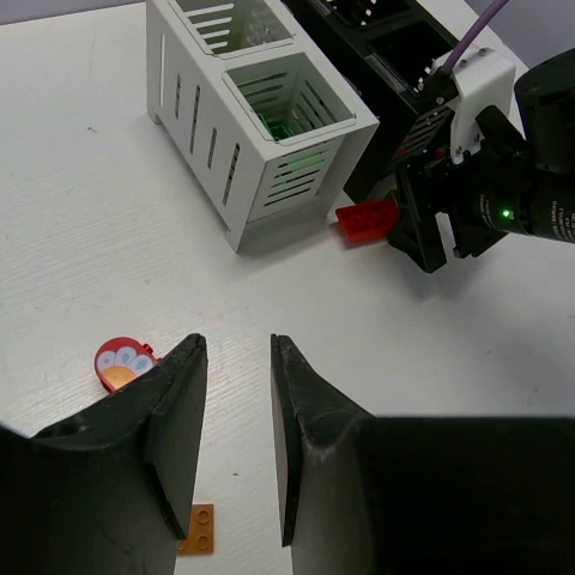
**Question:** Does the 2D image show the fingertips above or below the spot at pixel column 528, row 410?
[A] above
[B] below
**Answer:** [A]

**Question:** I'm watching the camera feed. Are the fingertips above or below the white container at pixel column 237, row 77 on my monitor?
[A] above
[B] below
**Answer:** [B]

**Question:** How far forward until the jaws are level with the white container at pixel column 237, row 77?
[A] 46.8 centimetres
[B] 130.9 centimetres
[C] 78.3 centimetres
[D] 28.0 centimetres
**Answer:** [D]

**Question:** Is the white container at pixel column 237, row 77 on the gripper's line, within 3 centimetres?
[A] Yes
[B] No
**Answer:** [B]

